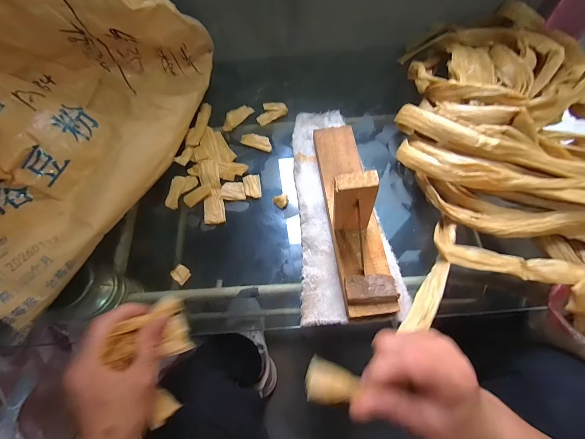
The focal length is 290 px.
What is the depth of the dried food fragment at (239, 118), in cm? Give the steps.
Edge pixels: (222, 130), (252, 108)
Actual size: about 6.2 cm
Size in pixels = sqrt((252 - 222)^2 + (130 - 108)^2) = 37 px
Depth = focal length * actual size / size in pixels = 290 * 6.2 / 37 = 48.6 cm
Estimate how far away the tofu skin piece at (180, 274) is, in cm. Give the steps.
Edge pixels: (187, 267), (174, 281)
Actual size: about 2.4 cm
Size in pixels = sqrt((187 - 174)^2 + (281 - 267)^2) = 19 px
Depth = focal length * actual size / size in pixels = 290 * 2.4 / 19 = 36.6 cm
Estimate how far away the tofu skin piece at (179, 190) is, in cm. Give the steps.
Edge pixels: (193, 176), (166, 206)
Actual size: about 6.1 cm
Size in pixels = sqrt((193 - 166)^2 + (206 - 176)^2) = 40 px
Depth = focal length * actual size / size in pixels = 290 * 6.1 / 40 = 44.2 cm
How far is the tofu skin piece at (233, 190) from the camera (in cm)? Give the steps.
Edge pixels: (220, 191), (244, 191)
Actual size: about 3.6 cm
Size in pixels = 244 - 220 = 24 px
Depth = focal length * actual size / size in pixels = 290 * 3.6 / 24 = 43.5 cm
